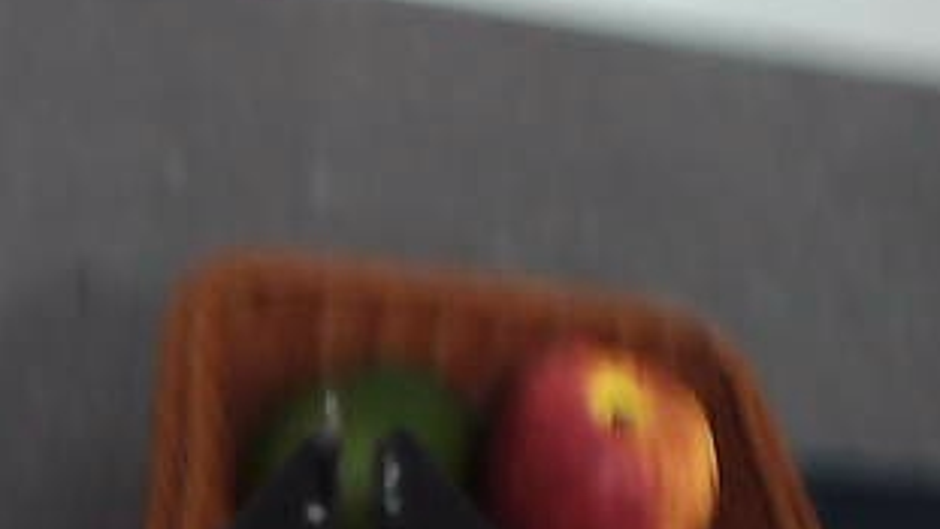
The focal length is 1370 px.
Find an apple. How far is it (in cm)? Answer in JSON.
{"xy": [606, 442], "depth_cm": 40.2}
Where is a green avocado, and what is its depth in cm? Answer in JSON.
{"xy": [376, 403], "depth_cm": 41.3}
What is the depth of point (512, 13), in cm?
78.0
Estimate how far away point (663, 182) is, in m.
0.669
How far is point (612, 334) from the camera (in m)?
0.473
